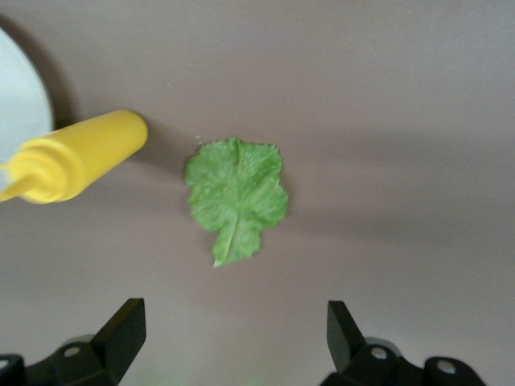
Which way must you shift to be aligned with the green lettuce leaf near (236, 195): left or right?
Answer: Left, no doubt.
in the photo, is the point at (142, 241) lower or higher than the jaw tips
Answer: The point at (142, 241) is higher in the photo.
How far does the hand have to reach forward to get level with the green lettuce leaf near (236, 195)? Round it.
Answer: The green lettuce leaf near (236, 195): 19 centimetres.
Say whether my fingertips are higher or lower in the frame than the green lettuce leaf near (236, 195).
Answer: The fingertips are lower in the frame.
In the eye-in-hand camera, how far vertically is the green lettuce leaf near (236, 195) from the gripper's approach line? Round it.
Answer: Looks like 4 centimetres up.
